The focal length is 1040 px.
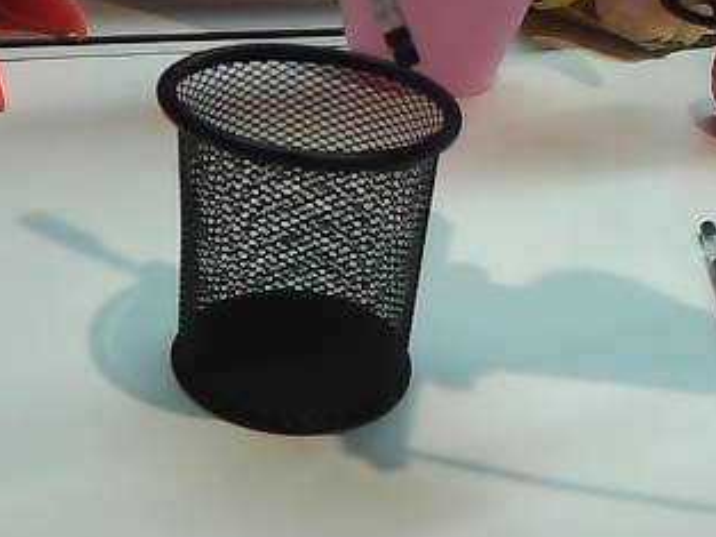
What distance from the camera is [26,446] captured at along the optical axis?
31.4cm

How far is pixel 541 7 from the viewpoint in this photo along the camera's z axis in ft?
2.37

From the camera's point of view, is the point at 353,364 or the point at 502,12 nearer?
the point at 353,364

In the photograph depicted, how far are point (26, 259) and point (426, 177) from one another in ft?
0.57

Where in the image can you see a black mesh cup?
(307, 243)

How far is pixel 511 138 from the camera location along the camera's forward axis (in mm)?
564

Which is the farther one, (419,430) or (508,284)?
(508,284)

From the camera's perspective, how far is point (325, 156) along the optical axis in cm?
28.5

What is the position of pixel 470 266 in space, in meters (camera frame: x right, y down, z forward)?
(0.047, -0.001, 0.439)

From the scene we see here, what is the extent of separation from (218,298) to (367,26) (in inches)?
12.09

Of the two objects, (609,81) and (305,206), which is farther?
(609,81)

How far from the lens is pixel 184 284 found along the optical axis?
0.34 meters

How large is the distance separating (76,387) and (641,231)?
10.68 inches

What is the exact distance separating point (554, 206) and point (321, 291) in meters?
0.21

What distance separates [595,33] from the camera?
746 mm

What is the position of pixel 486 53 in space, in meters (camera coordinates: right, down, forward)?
(0.073, -0.121, 0.597)

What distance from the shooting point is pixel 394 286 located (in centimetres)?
32.7

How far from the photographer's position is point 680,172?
551 mm
